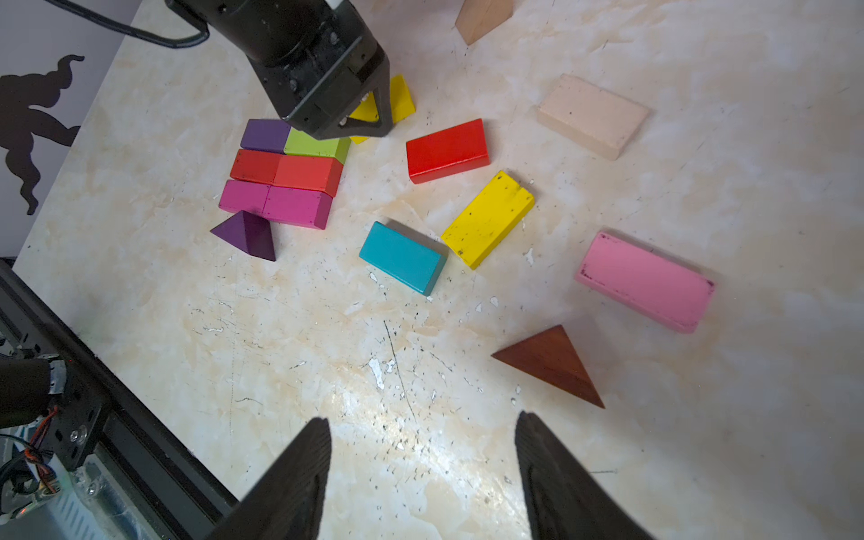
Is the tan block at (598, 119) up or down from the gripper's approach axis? up
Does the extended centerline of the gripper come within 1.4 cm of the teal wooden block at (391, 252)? no
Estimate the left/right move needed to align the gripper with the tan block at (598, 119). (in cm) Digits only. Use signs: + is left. -11.4
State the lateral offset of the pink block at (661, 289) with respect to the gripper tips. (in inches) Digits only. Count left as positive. -5.2
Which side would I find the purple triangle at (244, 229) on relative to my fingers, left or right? left
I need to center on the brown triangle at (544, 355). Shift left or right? right
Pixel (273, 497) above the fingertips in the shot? no
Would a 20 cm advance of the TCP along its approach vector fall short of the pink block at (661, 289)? no
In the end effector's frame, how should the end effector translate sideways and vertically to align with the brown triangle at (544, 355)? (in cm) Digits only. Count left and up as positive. [-6.6, -2.9]
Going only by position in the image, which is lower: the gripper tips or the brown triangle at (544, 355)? the gripper tips
